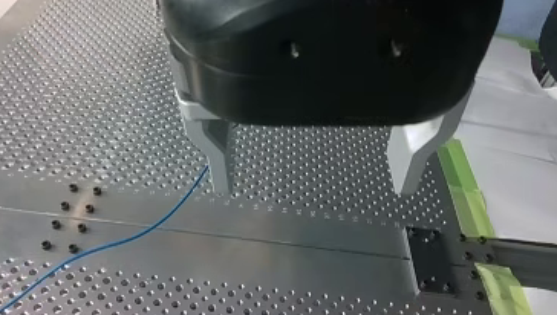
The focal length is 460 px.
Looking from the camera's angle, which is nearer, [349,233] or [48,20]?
[349,233]

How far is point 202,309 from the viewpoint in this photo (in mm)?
511

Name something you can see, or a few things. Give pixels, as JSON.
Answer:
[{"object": "cable", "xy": [124, 240]}]

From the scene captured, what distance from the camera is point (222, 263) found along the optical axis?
1.830ft

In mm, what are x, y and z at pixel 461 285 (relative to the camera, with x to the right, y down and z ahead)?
(233, 163, 591)

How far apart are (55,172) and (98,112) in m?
0.132

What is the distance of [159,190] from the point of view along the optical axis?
0.624 metres

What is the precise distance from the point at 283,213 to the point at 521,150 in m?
0.475

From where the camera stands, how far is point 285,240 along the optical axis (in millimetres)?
598

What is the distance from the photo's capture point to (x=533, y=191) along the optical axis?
29.60 inches

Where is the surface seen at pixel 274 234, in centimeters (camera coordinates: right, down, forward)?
(-0.5, 10.1, 60.2)

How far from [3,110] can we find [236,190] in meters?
0.364

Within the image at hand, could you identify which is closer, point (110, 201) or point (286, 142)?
point (110, 201)

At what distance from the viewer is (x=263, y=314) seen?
0.527 meters

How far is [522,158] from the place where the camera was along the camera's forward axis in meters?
0.811

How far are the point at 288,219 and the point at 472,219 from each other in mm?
275

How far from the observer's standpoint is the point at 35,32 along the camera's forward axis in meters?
0.836

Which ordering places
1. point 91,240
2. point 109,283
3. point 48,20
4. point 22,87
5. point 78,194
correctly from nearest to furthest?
point 109,283 < point 91,240 < point 78,194 < point 22,87 < point 48,20
